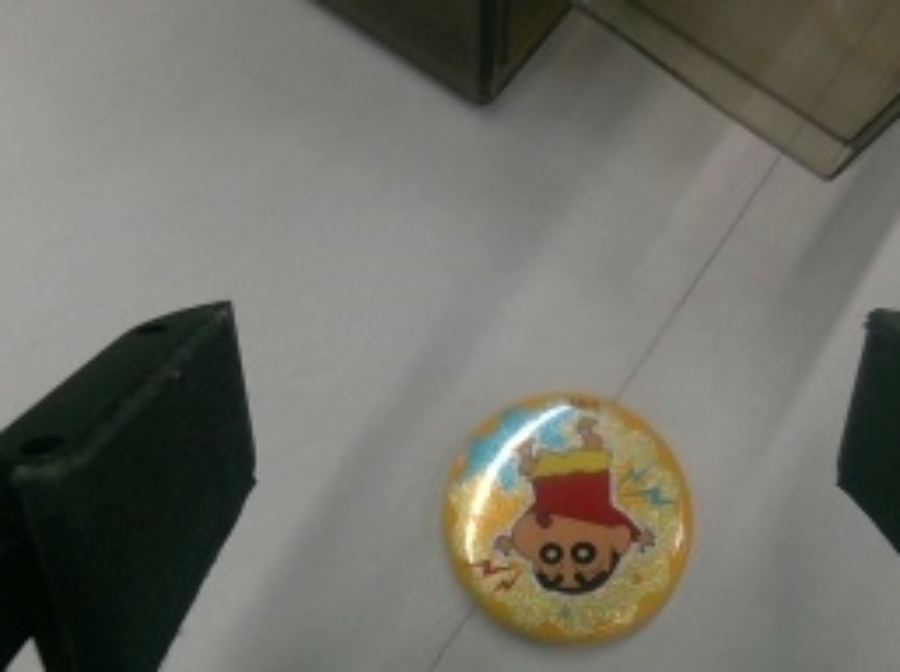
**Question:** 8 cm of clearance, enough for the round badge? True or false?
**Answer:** true

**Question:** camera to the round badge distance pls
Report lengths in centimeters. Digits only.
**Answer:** 13.3

